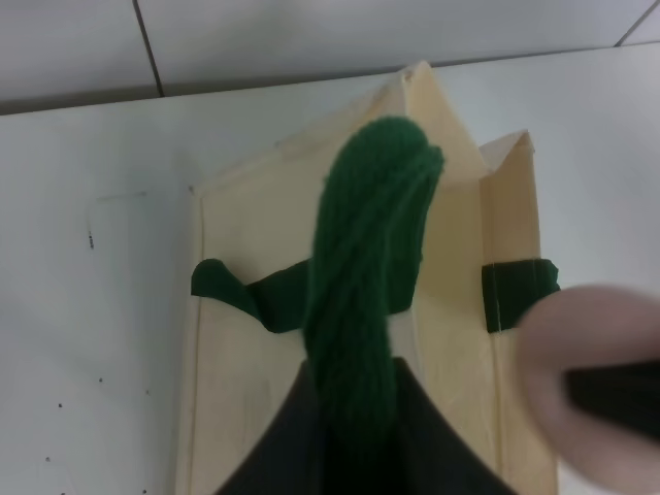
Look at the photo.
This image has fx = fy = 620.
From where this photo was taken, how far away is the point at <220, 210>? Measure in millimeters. 449mm
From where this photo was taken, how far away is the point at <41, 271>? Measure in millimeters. 464mm
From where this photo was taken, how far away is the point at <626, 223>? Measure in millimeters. 518mm
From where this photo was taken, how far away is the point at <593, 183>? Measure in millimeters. 524mm
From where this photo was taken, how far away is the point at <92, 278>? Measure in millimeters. 466mm
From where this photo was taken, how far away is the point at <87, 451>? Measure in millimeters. 438mm
